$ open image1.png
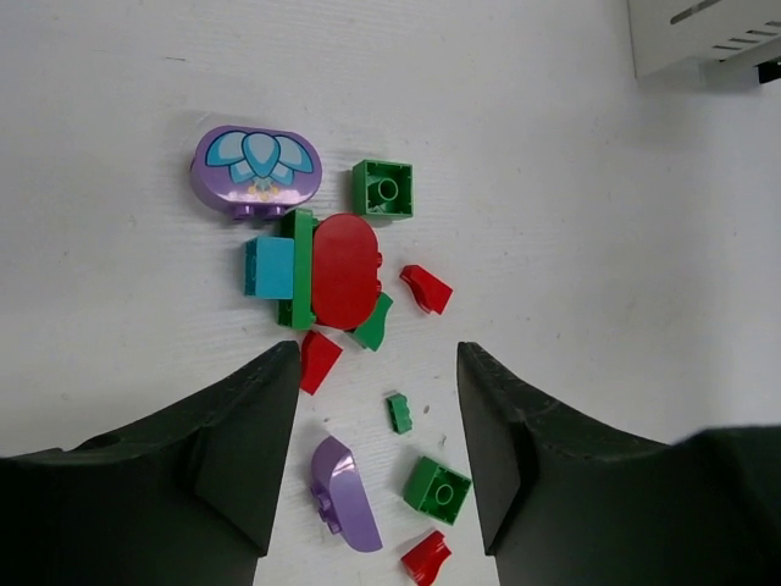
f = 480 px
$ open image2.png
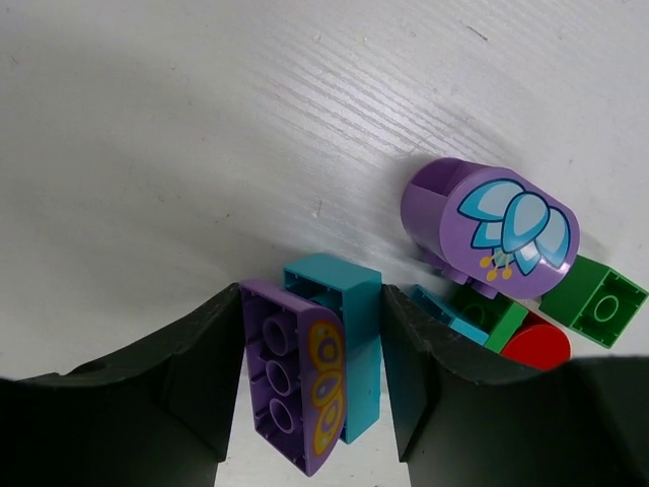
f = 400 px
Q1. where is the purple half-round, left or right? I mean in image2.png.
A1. right

